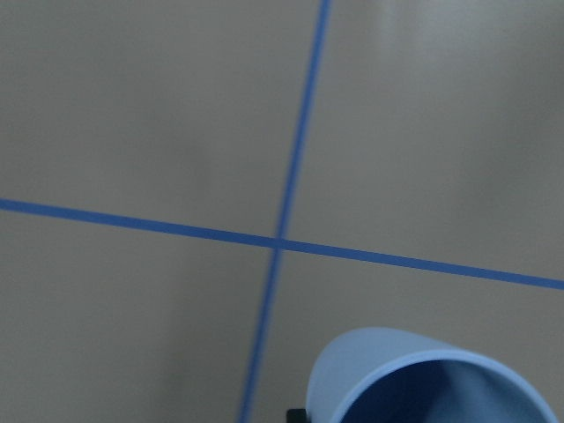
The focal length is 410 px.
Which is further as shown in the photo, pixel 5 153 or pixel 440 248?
pixel 440 248

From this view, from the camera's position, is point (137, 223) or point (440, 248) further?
point (440, 248)

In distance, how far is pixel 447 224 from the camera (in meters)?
0.410

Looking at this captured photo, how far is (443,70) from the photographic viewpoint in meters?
0.398

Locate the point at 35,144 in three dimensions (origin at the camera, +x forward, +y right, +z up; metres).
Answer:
(0.353, -0.213, 0.060)

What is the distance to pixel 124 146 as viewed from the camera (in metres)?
0.363

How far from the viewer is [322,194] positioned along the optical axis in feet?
1.283

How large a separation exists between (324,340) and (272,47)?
11.13 inches

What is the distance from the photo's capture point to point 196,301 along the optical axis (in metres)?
0.382

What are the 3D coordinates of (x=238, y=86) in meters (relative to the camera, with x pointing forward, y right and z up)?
(0.373, -0.040, 0.116)

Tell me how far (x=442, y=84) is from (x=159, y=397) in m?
0.403

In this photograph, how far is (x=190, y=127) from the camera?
370 millimetres

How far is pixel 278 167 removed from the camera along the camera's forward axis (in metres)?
0.383

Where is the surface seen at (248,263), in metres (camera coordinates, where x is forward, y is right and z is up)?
(0.386, -0.032, -0.047)

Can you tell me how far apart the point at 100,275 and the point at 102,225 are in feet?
0.149

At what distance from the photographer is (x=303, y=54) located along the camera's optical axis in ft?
1.243

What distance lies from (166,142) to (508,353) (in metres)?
0.406

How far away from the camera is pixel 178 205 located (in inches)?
14.71

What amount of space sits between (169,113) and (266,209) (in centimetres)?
12.3

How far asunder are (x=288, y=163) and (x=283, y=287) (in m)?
0.118

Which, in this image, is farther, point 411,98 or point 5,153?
point 411,98
